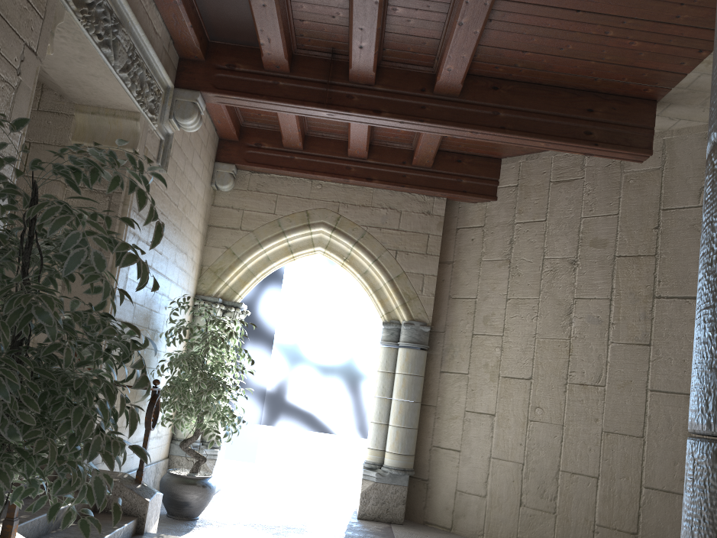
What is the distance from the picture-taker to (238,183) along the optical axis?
20.5 feet

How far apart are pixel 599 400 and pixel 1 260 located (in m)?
4.46

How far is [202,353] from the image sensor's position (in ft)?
16.6

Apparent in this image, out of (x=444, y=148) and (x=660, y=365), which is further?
(x=444, y=148)

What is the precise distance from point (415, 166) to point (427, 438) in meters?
2.47

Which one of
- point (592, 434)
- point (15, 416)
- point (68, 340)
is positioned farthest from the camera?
point (592, 434)

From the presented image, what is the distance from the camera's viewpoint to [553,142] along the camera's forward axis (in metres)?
4.70

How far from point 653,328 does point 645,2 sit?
7.56ft

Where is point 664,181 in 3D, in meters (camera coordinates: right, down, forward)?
(2.31, -0.66, 5.11)

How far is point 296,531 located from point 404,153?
3.36m

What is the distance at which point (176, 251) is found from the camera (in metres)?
5.26

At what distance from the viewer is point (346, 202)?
6243mm

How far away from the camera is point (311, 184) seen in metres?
6.27

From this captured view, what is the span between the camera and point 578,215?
554cm

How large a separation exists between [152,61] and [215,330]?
193 cm

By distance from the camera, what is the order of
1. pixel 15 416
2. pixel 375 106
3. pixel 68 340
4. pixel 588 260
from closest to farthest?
pixel 15 416
pixel 68 340
pixel 375 106
pixel 588 260

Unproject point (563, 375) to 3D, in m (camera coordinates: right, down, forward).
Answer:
(1.62, 0.84, 5.30)

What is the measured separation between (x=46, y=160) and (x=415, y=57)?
7.97ft

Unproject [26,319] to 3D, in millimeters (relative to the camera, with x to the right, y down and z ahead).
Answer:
(-751, 113, 1533)

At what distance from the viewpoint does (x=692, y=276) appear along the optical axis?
15.8ft

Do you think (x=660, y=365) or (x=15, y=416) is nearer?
(x=15, y=416)

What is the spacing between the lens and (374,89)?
4.72 m

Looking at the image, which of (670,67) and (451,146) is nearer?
(670,67)
